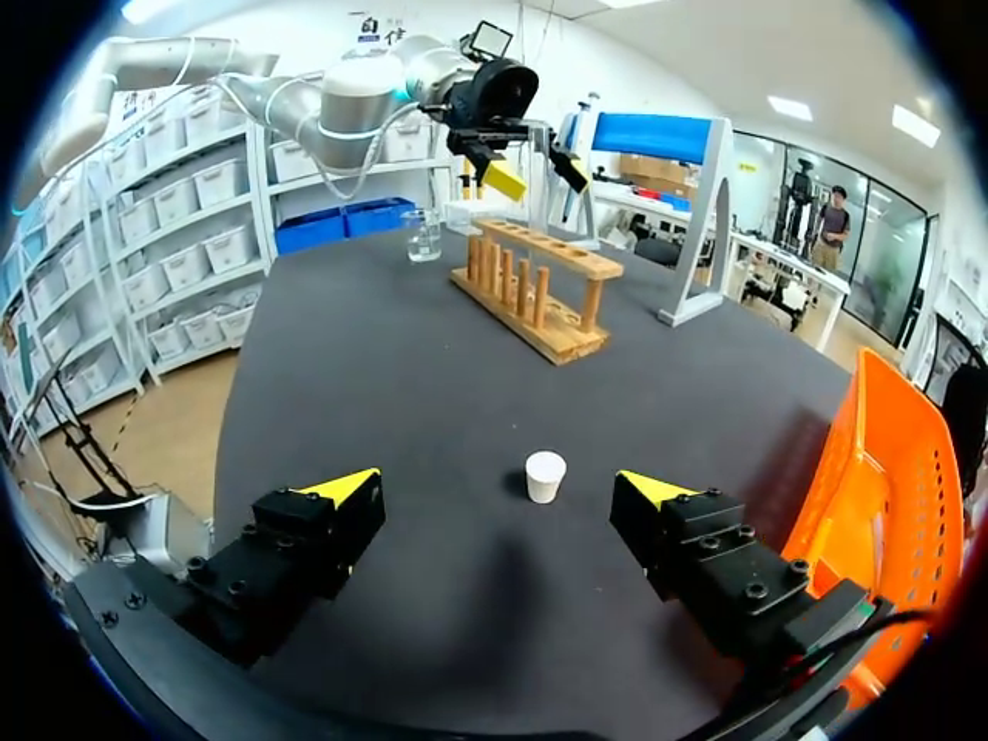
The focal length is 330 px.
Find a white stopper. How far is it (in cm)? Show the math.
Pixel: (542, 474)
Edges: (525, 477), (564, 477)
Span in pixels = 564 - 525 = 39 px
Real span ~ 2.0 cm
Depth = focal length * real span / span in pixels = 330 * 2.0 / 39 = 16.9 cm
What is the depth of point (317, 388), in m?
0.252
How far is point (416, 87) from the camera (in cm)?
29.3
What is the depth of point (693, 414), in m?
0.229
